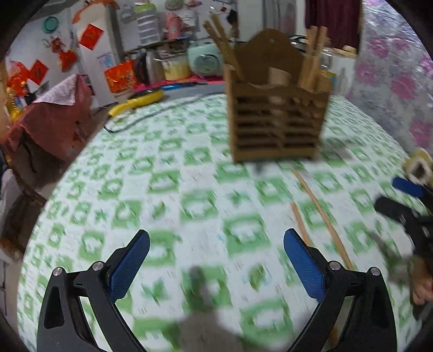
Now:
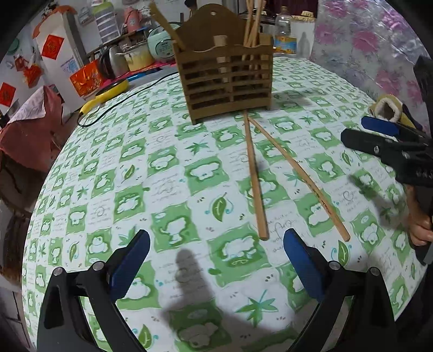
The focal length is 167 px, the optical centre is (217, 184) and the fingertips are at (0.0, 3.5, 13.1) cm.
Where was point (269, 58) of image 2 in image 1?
[325, 107]
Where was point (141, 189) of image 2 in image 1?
[172, 238]
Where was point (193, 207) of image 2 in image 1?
[231, 273]
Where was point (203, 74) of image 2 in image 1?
[256, 113]
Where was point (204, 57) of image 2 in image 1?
[261, 94]
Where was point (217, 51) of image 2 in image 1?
[276, 91]
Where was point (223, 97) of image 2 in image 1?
[272, 142]
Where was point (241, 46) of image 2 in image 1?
[301, 90]
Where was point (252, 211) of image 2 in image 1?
[288, 283]
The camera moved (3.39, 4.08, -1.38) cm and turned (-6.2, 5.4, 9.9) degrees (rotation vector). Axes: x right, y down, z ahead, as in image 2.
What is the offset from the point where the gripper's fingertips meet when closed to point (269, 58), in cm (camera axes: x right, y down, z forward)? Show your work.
In image 1: (325, 107)
Lens distortion: too large to triangulate
Estimated depth: about 19.1 cm
Right of the camera: about 7.9 cm
Down from the camera: about -19.1 cm
From the fingertips = (right, down, depth) - fingertips = (7.9, -19.1, 19.1) - (0.0, 3.5, 13.1) = (7.9, -22.6, 6.0) cm
Would closing now pinch that exact spot? no
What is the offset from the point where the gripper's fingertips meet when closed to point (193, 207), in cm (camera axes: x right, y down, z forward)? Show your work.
In image 1: (231, 273)
Lens distortion: too large to triangulate
Estimated depth: about 16.1 cm
Right of the camera = (x - centre x) * depth / focal length = (193 - 217) * 16.1 / 167 = -2.3 cm
Down from the camera = (y - centre y) * depth / focal length = (207 - 184) * 16.1 / 167 = 2.2 cm
From the fingertips = (right, down, depth) - fingertips = (-2.3, 2.2, 16.1) - (0.0, 3.5, 13.1) = (-2.3, -1.3, 3.0) cm
Would closing now pinch that exact spot? no
